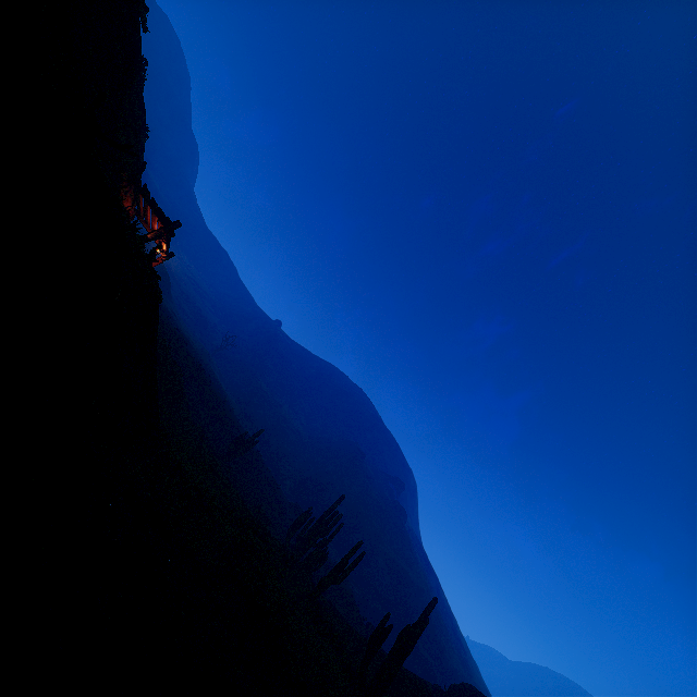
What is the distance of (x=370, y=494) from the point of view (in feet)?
219

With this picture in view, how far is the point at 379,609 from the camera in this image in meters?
44.7

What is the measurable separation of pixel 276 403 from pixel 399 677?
57.8 metres

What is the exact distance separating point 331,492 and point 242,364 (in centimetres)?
3334

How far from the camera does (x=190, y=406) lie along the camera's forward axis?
3062cm

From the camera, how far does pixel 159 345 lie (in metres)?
20.3

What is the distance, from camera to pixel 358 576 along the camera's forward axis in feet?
158

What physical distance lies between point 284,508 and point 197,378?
1737 centimetres

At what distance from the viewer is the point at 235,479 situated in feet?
91.1

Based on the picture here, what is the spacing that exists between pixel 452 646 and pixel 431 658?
54.3 ft

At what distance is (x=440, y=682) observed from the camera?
146 ft

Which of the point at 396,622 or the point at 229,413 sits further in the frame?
the point at 396,622

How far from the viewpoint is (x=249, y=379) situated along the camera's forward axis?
71.4m

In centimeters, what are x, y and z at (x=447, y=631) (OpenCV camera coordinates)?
(1668, 4782, 5897)

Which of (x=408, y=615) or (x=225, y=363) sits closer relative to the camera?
(x=408, y=615)

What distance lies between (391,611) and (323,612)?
36.9 m

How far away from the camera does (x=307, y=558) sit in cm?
2236

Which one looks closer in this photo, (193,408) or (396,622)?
(193,408)

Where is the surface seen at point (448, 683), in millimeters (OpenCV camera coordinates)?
(13234, 44473, 46281)

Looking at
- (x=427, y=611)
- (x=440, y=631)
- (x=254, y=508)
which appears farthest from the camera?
(x=440, y=631)

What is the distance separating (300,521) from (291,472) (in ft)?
111

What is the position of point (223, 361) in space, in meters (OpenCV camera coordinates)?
(-26.14, 2.63, 73.06)

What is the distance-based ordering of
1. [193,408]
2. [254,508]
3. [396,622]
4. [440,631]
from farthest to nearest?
[440,631] → [396,622] → [193,408] → [254,508]
